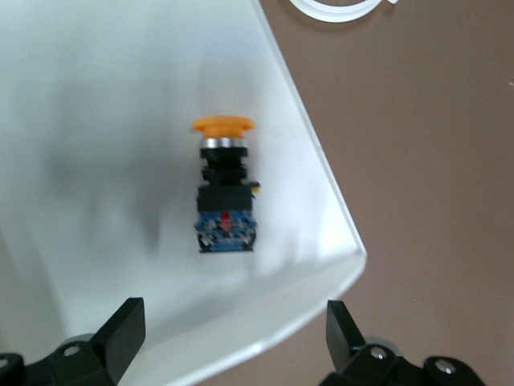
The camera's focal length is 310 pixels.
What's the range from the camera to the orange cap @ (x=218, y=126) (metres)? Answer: 0.185 metres
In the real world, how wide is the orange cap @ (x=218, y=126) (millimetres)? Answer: 13 millimetres
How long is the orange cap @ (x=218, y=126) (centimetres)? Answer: 3.6 centimetres
